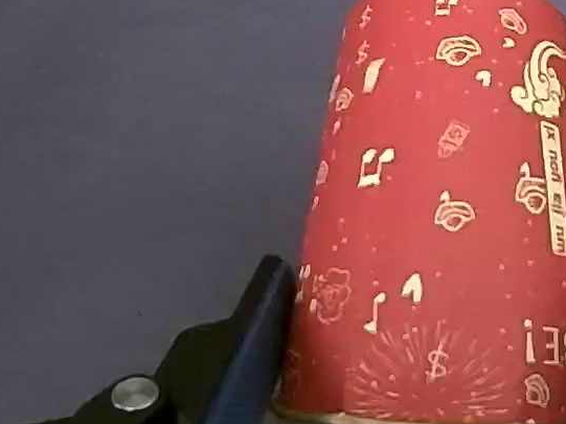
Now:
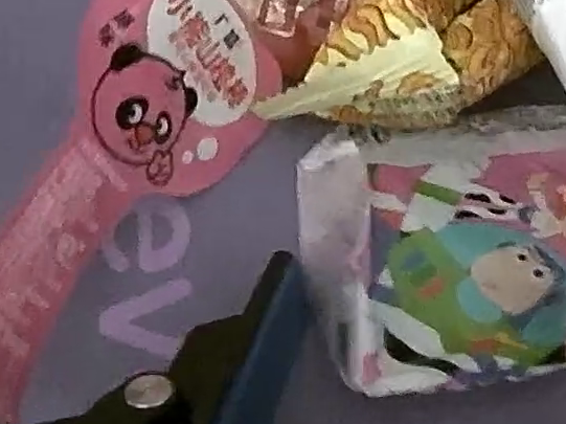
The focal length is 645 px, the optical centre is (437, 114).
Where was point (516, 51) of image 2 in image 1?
out of view
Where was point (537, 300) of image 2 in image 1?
out of view
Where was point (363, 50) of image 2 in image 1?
out of view
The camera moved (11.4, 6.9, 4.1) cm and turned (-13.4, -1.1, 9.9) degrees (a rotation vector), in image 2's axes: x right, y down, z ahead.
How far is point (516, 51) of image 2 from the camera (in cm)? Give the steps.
Same point in image 1: out of view, so can't triangulate
Depth by eye ≈ 14.0 cm
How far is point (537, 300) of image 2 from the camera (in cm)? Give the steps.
Same point in image 1: out of view, so can't triangulate
Depth by eye ≈ 12.7 cm
